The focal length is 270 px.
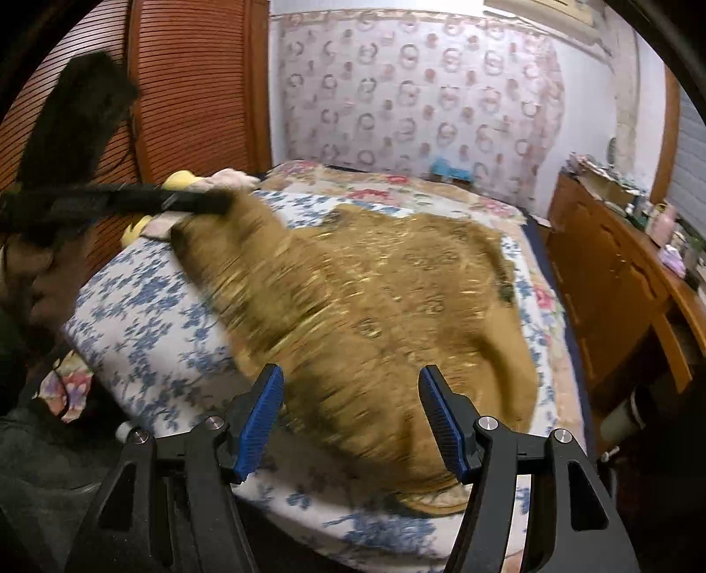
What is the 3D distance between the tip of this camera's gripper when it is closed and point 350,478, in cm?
7.9

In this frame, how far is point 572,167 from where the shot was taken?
126.6cm

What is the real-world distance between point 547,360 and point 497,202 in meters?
1.346

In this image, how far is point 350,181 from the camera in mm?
1331

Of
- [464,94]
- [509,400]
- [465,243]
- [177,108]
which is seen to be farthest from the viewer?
[464,94]

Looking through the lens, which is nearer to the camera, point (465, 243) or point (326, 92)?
point (465, 243)

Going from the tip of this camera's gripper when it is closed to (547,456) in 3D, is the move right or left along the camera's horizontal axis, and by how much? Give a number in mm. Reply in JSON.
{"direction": "right", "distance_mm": 55}

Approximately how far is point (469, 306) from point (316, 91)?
2228 millimetres

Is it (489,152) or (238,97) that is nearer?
(238,97)

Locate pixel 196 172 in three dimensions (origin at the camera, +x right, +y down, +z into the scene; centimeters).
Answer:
(-66.9, -55.7, 96.2)

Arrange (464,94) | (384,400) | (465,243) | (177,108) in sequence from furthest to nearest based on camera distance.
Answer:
(464,94), (177,108), (465,243), (384,400)

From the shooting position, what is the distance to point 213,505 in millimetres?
42

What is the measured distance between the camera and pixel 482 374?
0.603 feet

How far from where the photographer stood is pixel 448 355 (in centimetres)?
20.0

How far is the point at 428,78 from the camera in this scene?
1412 mm

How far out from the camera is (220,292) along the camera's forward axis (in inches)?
5.07

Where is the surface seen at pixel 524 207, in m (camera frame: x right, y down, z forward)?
(1.310, -0.717, 1.715)

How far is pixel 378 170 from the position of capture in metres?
1.993

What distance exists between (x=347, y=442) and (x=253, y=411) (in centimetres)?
6.0

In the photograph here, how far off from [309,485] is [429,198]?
1300mm

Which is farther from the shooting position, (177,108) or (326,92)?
(326,92)

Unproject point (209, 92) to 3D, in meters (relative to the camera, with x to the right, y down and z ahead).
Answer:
(-0.617, -0.911, 0.822)

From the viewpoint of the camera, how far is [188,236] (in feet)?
0.423

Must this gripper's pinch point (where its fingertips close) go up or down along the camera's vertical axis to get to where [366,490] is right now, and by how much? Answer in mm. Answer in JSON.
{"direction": "down", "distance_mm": 82}

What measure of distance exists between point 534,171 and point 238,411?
2218 mm

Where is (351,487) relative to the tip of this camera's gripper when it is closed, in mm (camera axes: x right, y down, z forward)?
(-1, 80, 17)

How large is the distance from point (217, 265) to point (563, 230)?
2.033 m
